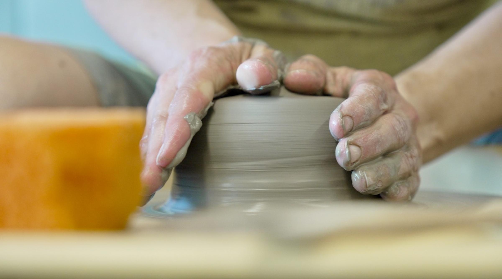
Estimate the distance from the camera to the clay form on wheel at (261, 155). Report lengths in centimetres. Roughly is fine. Spell it out. fifty-one centimetres
